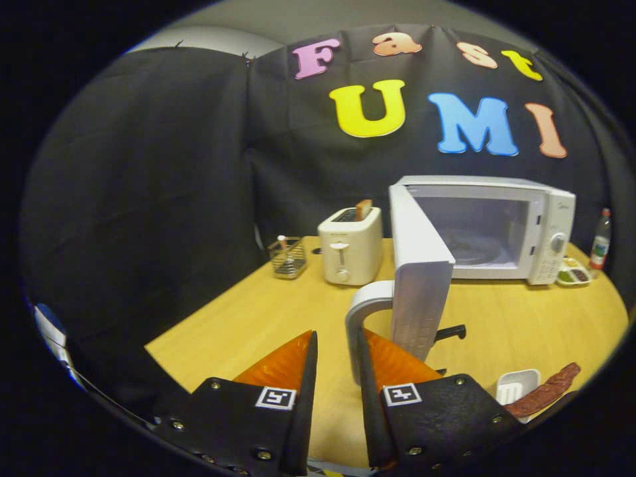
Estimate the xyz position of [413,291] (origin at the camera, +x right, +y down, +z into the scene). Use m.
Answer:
(0.053, 0.033, 0.109)

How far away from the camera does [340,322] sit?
374 millimetres

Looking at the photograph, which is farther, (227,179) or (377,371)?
(227,179)

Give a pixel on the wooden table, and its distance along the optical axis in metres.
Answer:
[250, 318], 0.434 metres

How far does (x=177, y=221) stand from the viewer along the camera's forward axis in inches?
26.77

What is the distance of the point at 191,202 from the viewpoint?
2.355ft

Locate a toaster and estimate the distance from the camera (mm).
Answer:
(348,245), 459 mm

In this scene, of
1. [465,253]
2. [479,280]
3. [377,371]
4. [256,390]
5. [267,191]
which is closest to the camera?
[256,390]

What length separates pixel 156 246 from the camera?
0.613 m

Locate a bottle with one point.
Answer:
(599, 242)

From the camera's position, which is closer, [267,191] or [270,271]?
[270,271]

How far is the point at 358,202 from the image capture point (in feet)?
2.794

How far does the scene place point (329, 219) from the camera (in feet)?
1.760

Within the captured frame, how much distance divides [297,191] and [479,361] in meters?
0.910

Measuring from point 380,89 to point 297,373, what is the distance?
0.976m

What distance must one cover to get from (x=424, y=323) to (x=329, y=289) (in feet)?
1.284

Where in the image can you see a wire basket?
(287, 257)

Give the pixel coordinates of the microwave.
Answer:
(494, 228)

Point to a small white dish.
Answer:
(519, 388)

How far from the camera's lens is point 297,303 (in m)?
0.464

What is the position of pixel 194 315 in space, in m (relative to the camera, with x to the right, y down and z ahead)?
(-0.327, 0.223, 0.466)

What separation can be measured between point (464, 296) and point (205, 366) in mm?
530

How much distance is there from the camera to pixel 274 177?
92.4cm
